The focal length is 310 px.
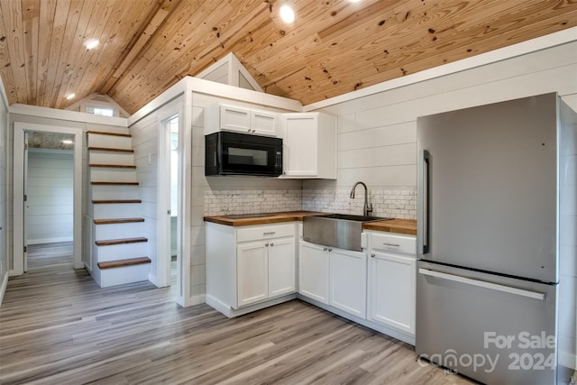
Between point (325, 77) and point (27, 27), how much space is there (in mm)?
2692

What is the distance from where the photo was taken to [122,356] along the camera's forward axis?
2.22 meters

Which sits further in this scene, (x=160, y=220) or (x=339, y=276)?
(x=160, y=220)

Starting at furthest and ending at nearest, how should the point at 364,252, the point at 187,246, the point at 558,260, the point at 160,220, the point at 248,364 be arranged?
1. the point at 160,220
2. the point at 187,246
3. the point at 364,252
4. the point at 248,364
5. the point at 558,260

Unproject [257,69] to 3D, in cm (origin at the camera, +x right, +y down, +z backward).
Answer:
(-37, -145, -363)

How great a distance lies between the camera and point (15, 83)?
11.9ft

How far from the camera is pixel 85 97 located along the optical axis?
6000 millimetres

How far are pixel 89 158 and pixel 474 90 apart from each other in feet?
16.2

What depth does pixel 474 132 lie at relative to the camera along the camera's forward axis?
1.90m

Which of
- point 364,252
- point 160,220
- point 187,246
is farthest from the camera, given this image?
point 160,220

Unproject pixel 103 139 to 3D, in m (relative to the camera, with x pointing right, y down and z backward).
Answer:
(-2.82, -0.81, -4.68)

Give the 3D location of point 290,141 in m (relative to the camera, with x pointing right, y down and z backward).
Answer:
(0.03, -0.58, -3.49)

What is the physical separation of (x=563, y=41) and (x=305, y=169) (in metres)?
2.30

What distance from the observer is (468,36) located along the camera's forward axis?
2318mm

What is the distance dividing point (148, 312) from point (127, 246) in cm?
137

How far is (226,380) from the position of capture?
6.35 ft

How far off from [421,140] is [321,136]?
146 centimetres

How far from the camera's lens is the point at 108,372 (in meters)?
2.03

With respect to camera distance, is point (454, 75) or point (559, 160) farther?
point (454, 75)

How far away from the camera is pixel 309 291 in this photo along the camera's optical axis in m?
3.12

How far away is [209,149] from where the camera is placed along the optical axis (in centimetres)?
311

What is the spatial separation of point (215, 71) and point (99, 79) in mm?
2626
